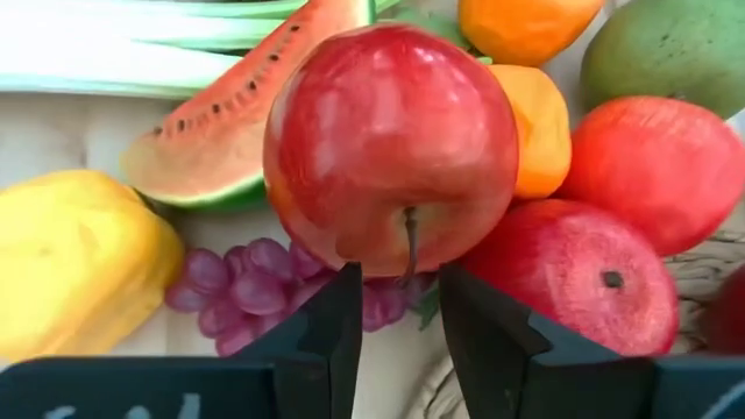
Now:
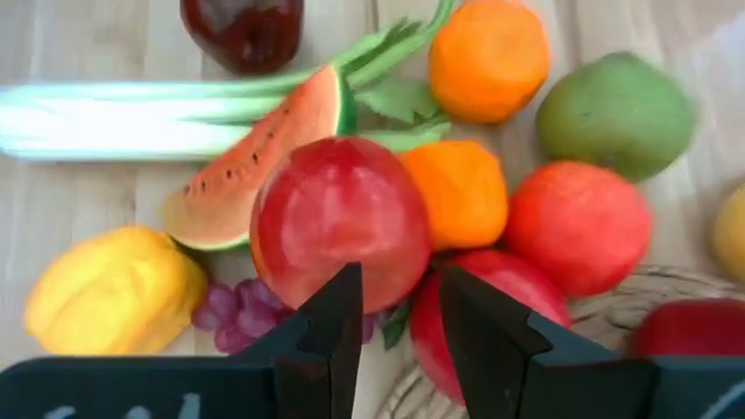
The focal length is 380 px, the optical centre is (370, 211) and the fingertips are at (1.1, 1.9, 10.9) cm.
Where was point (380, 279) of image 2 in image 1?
[453, 215]
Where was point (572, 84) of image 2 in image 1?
[641, 5]
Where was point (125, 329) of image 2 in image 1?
[69, 307]
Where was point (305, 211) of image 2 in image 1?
[346, 116]
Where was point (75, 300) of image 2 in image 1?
out of view
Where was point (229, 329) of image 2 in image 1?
[219, 307]
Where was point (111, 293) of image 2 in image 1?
[49, 256]
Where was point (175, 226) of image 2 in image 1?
[141, 177]
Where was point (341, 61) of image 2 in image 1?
out of view
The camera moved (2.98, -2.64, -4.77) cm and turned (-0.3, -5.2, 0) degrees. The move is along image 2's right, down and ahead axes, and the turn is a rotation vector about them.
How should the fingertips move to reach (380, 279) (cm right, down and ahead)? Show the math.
In image 1: (453, 215)
Lens distortion: small
With the camera's turn undone = (453, 215) rotated by (0.3, 5.2, 0) degrees = (490, 213)
Shift in x = 490 - 380 = 110 px
Pixels from centre = 490 - 370 = 120 px
Depth = (focal length · move right - pixels from centre · move ahead) / shift = (380 · 2.98 - 120 · (-4.77)) / 110 = (1132.4 - (-572.4)) / 110 = 1704.8 / 110 = 15.5 cm
Right of the camera = (x - centre x) · depth / focal length = (380 - 370) · 15.5 / 380 = 0.4 cm
Down from the camera = (y - centre y) · depth / focal length = (279 - 211) · 15.5 / 380 = 2.8 cm
From the fingertips = (right, down, depth) - fingertips = (0.4, 2.8, 15.5) - (1.1, 1.9, 10.9) = (-0.7, 0.9, 4.6) cm
If I closed now, would that point be between the fingertips? no
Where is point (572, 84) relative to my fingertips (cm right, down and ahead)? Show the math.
In image 1: (641, 5)
Lens distortion: small
With the camera's turn undone = (641, 5) rotated by (0.3, 5.2, 0) degrees = (698, -13)
Shift in x = 698 - 572 = 126 px
Pixels from centre = 698 - 370 = 328 px
Depth = (focal length · move right - pixels from centre · move ahead) / shift = (380 · 2.98 - 328 · (-4.77)) / 126 = (1132.4 - (-1564.56)) / 126 = 2696.96 / 126 = 21.4 cm
Right of the camera = (x - centre x) · depth / focal length = (572 - 370) · 21.4 / 380 = 11.4 cm
Down from the camera = (y - centre y) · depth / focal length = (84 - 211) · 21.4 / 380 = -7.2 cm
From the fingertips = (right, down, depth) - fingertips = (11.4, -7.2, 21.4) - (1.1, 1.9, 10.9) = (10.3, -9.1, 10.5) cm
If I closed now, would that point be between the fingertips? no
